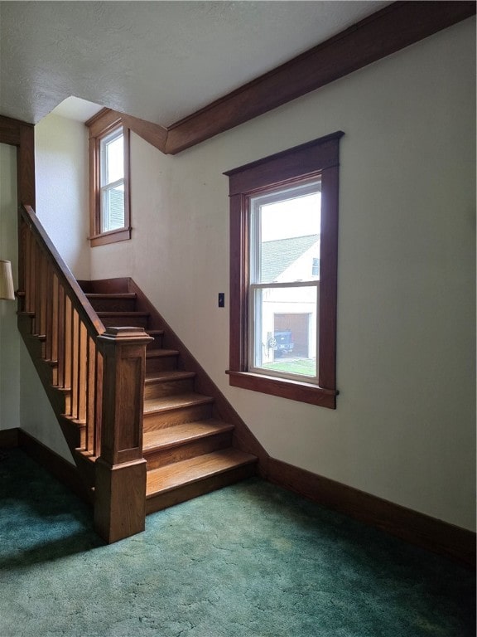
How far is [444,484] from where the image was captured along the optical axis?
194 centimetres

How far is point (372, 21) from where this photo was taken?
2072mm

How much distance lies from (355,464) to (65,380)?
1.84 meters

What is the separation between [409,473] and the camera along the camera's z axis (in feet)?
6.77

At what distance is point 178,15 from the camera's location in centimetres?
201

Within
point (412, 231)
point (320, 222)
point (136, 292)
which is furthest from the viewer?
point (136, 292)

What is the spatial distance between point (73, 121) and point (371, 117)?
3.72 m

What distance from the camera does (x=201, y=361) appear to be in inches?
131

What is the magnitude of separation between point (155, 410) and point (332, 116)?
215 centimetres

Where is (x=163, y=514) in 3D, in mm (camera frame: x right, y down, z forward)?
(-418, 1092, 2301)

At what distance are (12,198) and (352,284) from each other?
2.89m

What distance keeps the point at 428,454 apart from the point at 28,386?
9.73ft

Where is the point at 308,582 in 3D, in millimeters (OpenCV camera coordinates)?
(297, 1119, 1750)

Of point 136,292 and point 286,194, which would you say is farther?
point 136,292

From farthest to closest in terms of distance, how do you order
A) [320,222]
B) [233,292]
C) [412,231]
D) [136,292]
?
[136,292] > [233,292] > [320,222] > [412,231]

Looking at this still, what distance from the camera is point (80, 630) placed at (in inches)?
58.2

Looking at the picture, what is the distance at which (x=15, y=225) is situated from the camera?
3465 mm

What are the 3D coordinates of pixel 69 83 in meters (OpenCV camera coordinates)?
(-1.10, -1.53, 2.69)

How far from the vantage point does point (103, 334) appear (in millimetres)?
2119

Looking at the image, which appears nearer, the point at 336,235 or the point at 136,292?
the point at 336,235

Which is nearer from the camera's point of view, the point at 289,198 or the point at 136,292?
the point at 289,198

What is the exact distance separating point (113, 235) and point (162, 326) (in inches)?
50.6

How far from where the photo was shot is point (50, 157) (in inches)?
176
